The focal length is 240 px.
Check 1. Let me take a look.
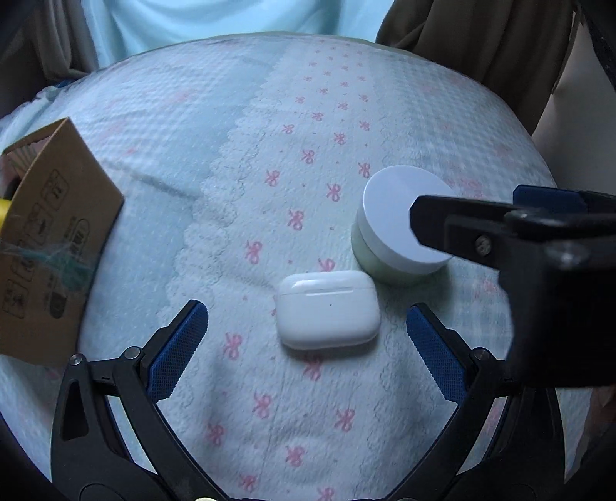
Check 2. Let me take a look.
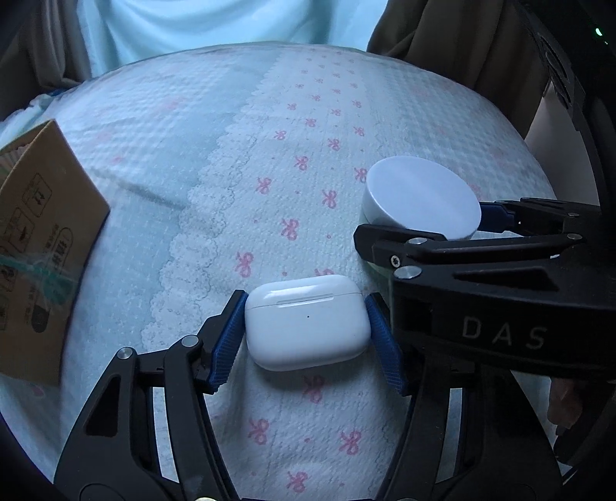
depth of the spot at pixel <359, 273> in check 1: 5.2 inches.
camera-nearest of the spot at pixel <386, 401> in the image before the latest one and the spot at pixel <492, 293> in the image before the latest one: The spot at pixel <386, 401> in the image before the latest one.
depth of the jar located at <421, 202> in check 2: 4.3 inches.
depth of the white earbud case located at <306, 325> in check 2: 3.8 inches.
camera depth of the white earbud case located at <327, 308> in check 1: 4.7 inches.
